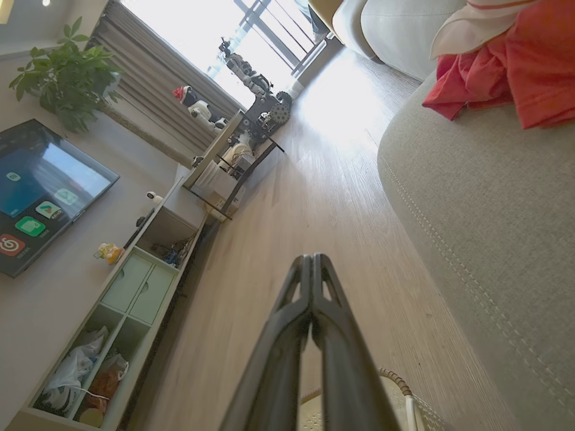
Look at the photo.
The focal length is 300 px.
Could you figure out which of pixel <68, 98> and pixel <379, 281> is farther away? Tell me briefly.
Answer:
Farther: pixel <68, 98>
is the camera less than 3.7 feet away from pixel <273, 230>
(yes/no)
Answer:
No
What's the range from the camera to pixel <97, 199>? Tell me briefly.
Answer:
Pixel <97, 199> sits about 7.5 feet away.
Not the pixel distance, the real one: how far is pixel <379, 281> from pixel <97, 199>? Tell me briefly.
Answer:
Best guess: 7.4 feet.
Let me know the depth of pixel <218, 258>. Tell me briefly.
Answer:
I'd say 6.7 feet.
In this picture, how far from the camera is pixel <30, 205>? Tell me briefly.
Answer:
Roughly 6.3 feet.
